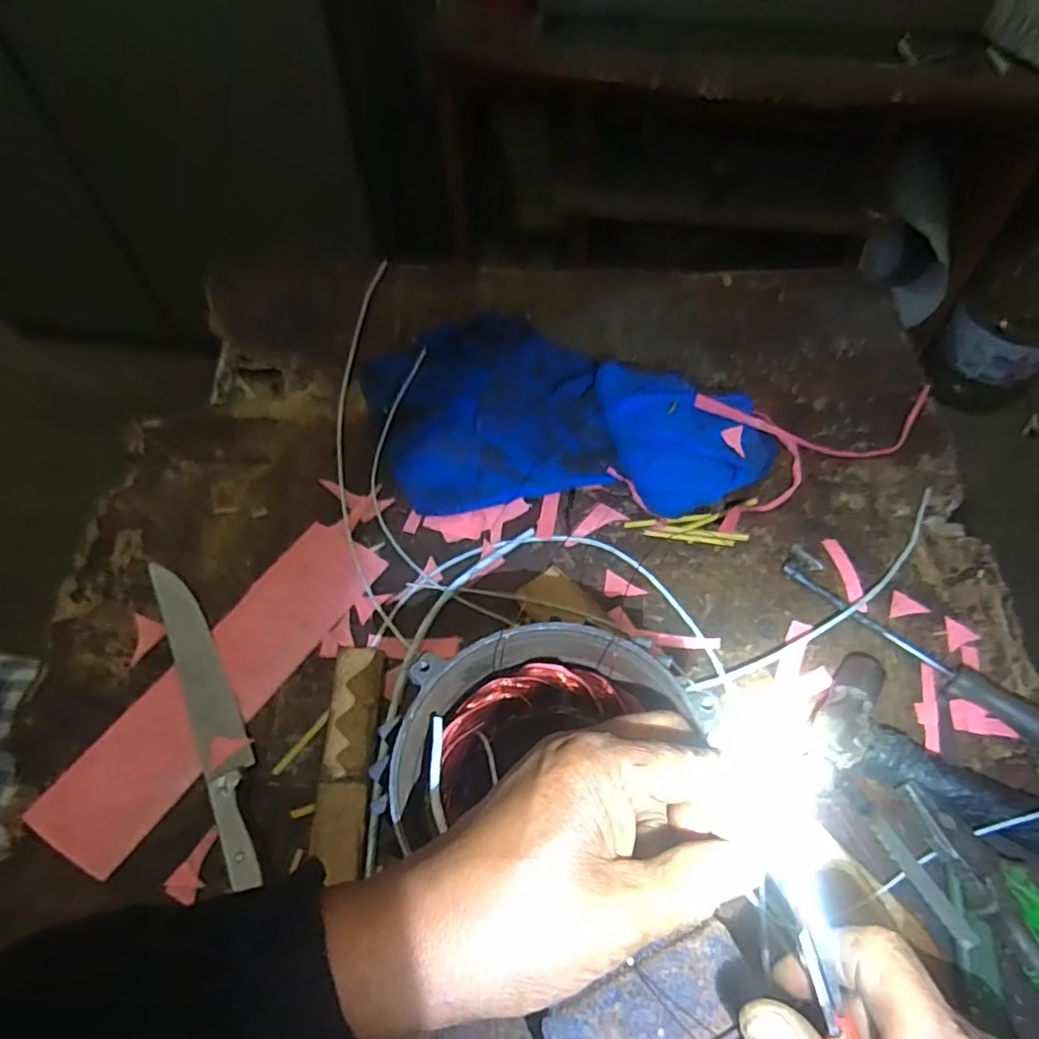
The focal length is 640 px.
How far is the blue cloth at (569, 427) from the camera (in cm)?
55.5
